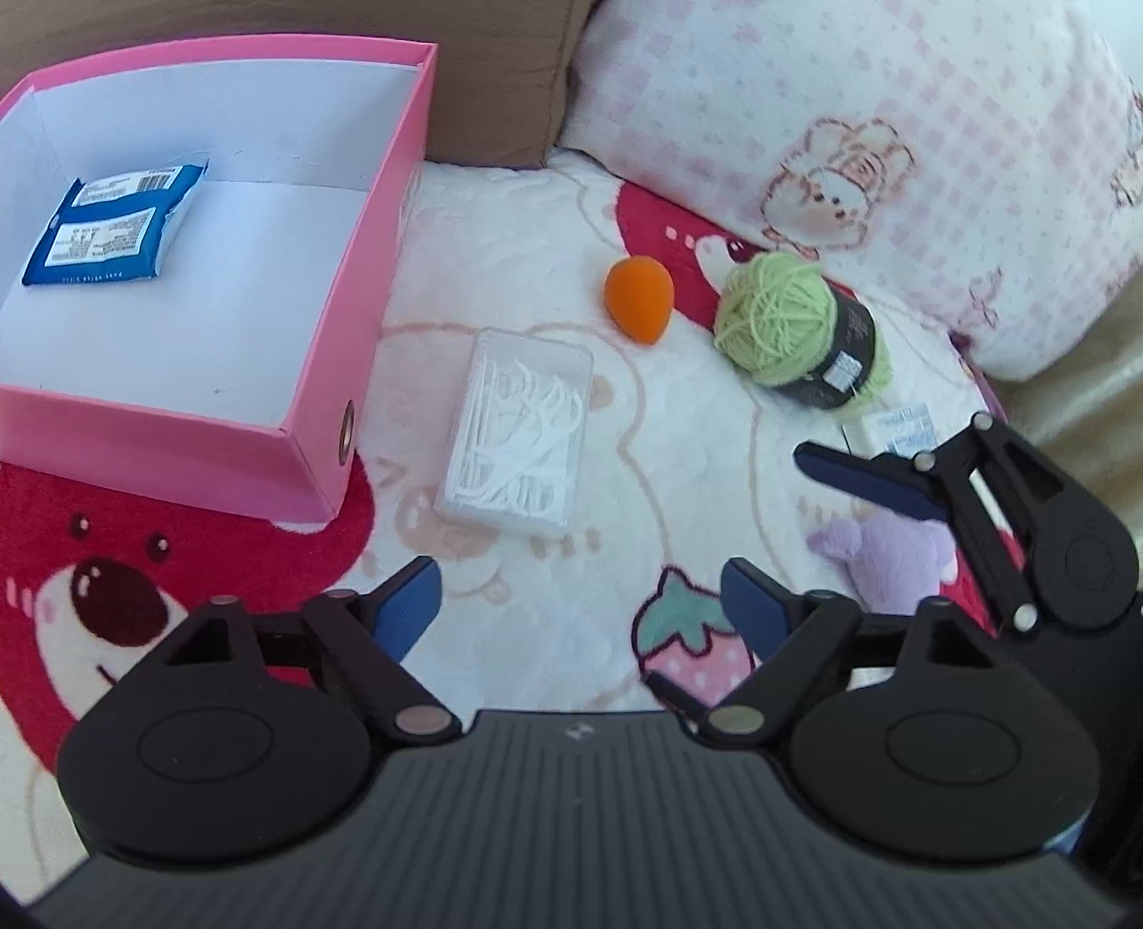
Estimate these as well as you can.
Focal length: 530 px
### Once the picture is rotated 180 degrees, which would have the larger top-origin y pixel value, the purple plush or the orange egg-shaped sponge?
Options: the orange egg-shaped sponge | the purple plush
the orange egg-shaped sponge

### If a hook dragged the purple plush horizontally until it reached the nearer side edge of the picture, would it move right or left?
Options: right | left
right

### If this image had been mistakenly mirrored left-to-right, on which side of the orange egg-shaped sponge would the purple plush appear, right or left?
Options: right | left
left

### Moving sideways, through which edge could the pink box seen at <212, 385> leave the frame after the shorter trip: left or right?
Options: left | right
left

